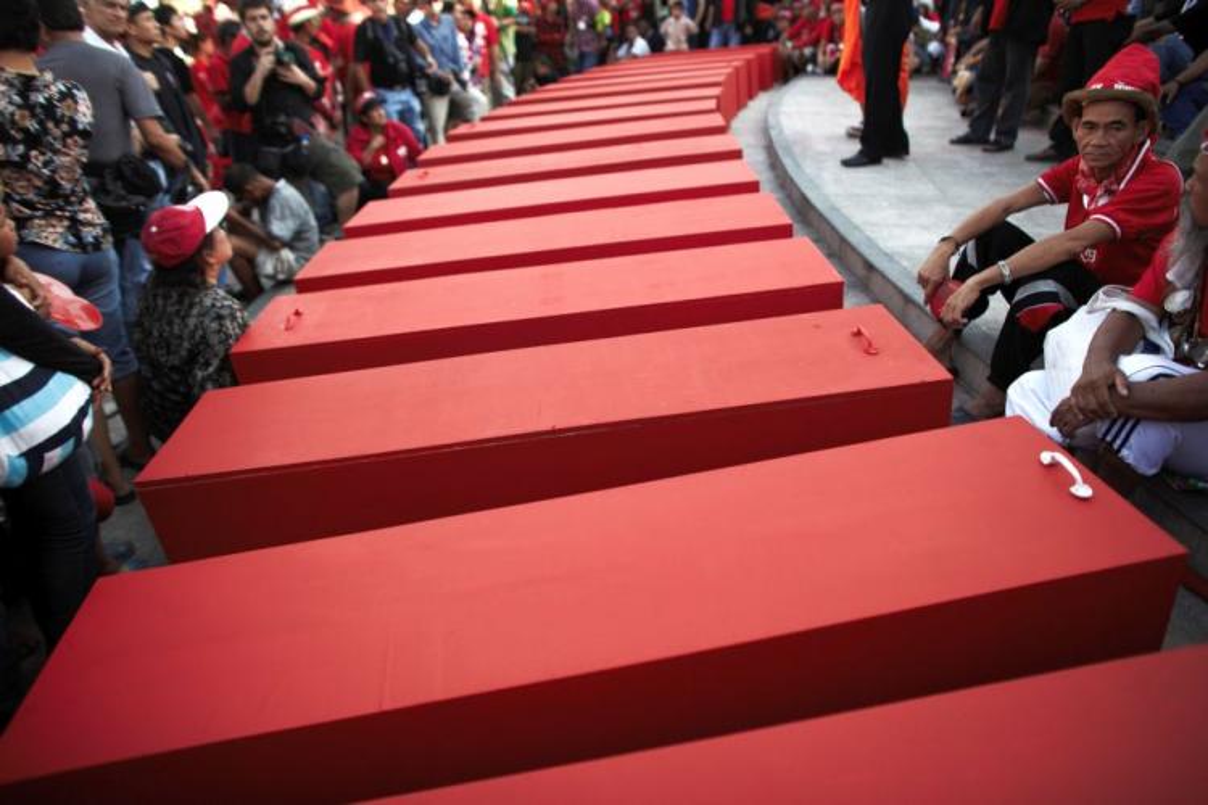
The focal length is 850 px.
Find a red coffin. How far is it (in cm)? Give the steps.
Location: (525, 424)
Endpoints: (139, 488), (938, 366)
Size in pixels = √((938 - 139)² + (488 - 366)²) = 808 px
True size ≈ 170.3 cm
Distance = focal length × true size / size in pixels = 850 × 170.3 / 808 = 179.2 cm
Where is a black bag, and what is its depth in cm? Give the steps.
Location: (124, 192)
Endpoints: (121, 156), (128, 235)
Size in pixels = √((128 - 121)² + (235 - 156)²) = 79 px
True size ≈ 26.6 cm
Distance = focal length × true size / size in pixels = 850 × 26.6 / 79 = 286.2 cm
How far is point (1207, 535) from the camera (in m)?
1.798
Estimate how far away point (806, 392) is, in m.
1.778
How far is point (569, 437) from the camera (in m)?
1.745
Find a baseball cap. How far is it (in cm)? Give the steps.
Location: (182, 227)
Endpoints: (147, 253), (226, 195)
Size in pixels = √((226 - 147)² + (253 - 195)²) = 98 px
True size ≈ 25.6 cm
Distance = focal length × true size / size in pixels = 850 × 25.6 / 98 = 222.0 cm
